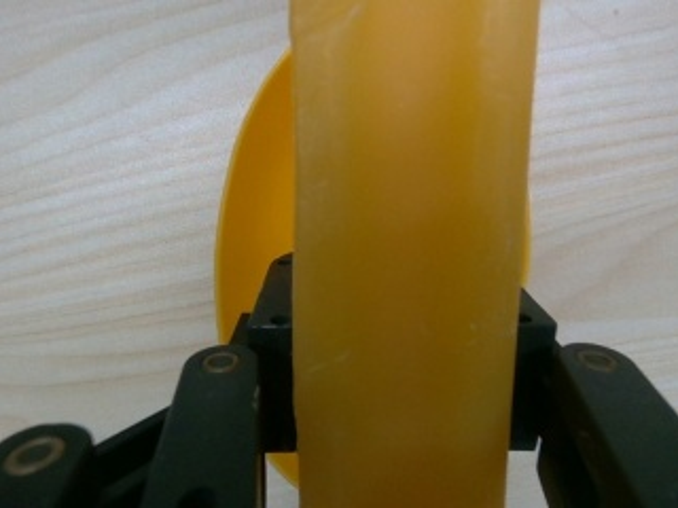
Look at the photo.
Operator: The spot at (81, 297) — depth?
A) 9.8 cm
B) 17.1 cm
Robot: B
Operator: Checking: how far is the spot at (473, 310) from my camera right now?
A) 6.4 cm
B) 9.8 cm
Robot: A
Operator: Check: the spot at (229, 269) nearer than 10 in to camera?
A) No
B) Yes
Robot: B
